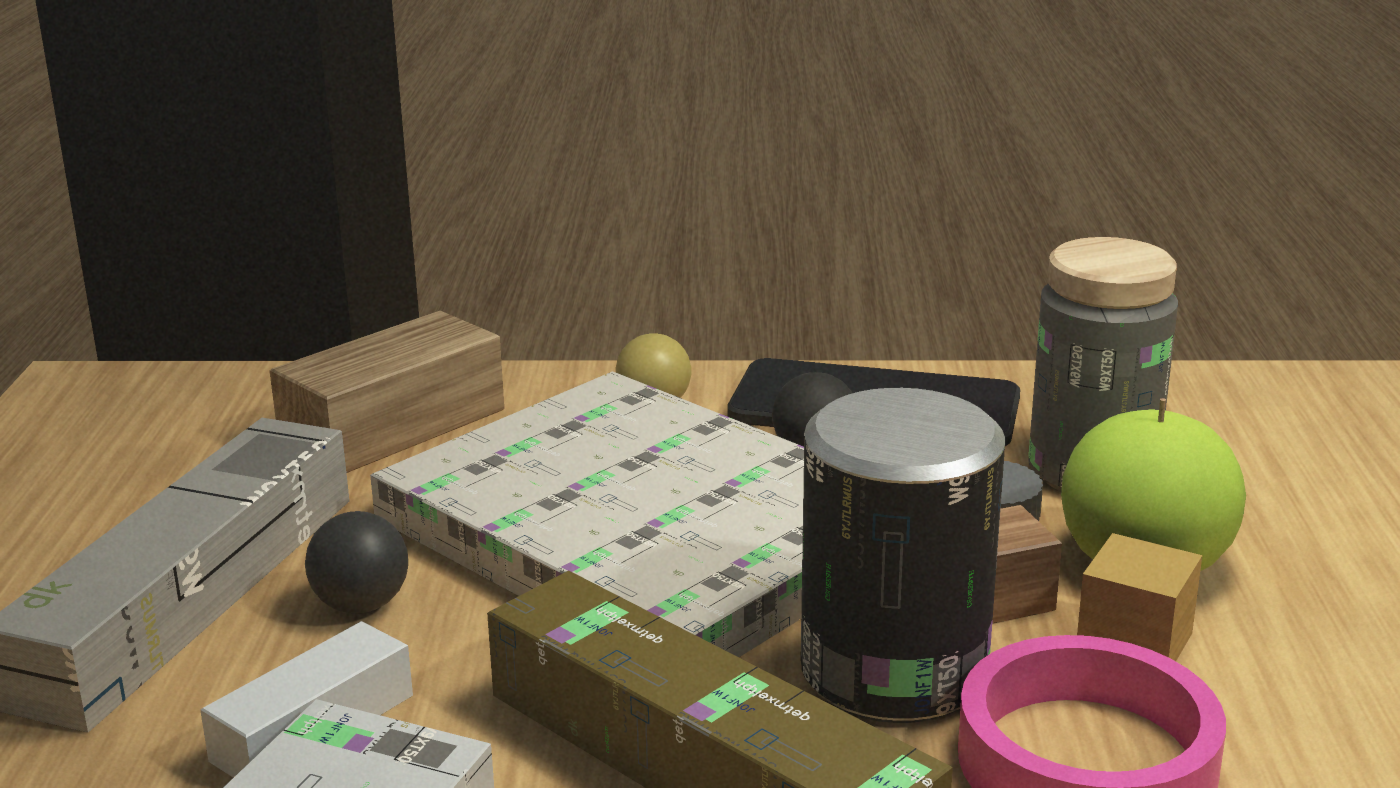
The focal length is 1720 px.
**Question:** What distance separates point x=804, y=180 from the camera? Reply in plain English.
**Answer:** It's about 348.6 cm away.

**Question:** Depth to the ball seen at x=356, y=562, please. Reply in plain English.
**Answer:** Looks like 70.5 cm.

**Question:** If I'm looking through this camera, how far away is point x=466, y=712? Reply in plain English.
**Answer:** Estimated at 66.4 cm.

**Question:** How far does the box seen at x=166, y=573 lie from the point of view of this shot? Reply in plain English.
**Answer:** Its depth is about 68.7 cm.

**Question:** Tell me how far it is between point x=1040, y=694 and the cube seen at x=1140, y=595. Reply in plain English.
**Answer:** It's about 5.5 cm.

